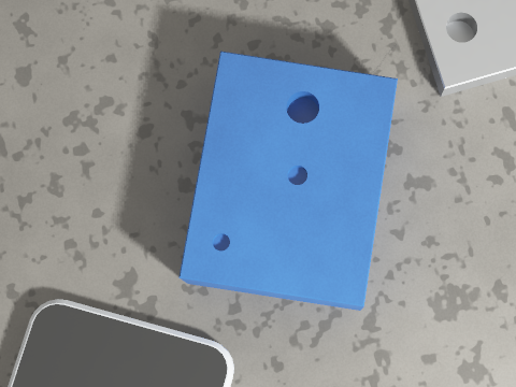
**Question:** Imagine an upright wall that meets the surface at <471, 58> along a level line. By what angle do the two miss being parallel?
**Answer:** 90 degrees

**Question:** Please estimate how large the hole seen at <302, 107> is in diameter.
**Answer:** 0.5 inches

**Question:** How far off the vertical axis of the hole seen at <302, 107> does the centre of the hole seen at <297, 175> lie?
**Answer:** 1.0 inches

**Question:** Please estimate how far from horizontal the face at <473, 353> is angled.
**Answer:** 0 degrees

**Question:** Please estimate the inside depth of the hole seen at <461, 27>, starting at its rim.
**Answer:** 0.4 inches

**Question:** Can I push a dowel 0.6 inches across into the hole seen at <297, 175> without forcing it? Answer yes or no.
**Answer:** no

